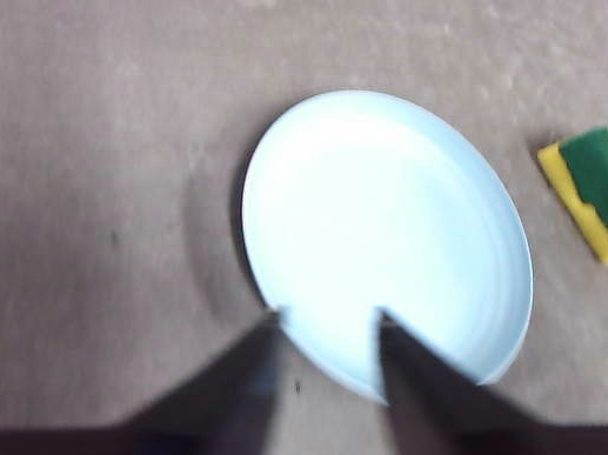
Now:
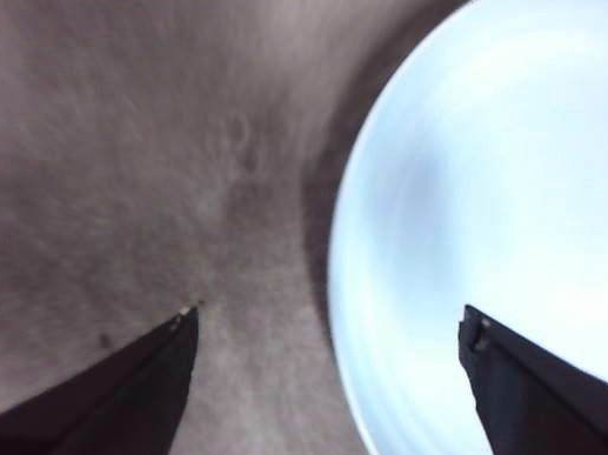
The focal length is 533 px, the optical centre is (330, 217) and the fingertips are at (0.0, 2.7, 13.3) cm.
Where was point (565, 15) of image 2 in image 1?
[349, 117]
